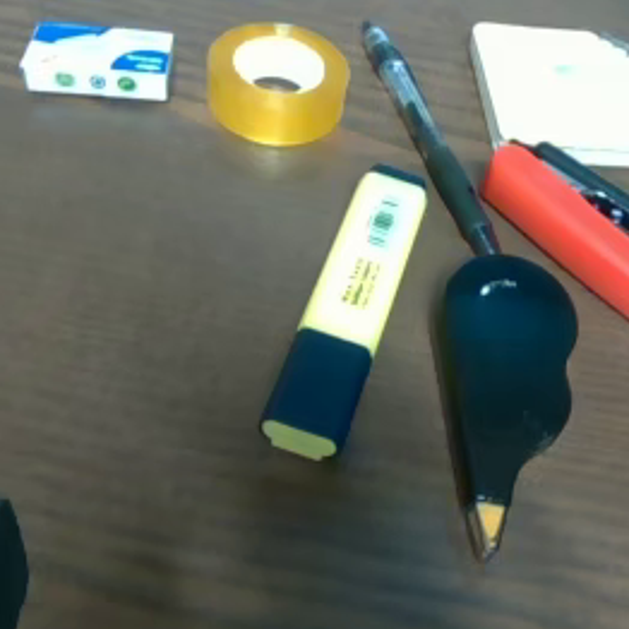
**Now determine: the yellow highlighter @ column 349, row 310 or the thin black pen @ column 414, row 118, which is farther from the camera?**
the thin black pen

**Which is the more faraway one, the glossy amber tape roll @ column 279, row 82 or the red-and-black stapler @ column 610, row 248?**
the glossy amber tape roll

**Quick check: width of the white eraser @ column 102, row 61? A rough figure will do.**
about 3 cm

